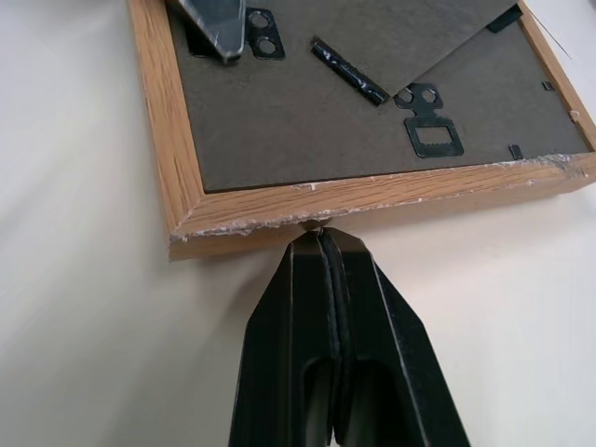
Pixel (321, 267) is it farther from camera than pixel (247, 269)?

No

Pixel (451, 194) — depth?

Depth: 114 mm.

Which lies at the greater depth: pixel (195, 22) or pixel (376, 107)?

It would be pixel (376, 107).

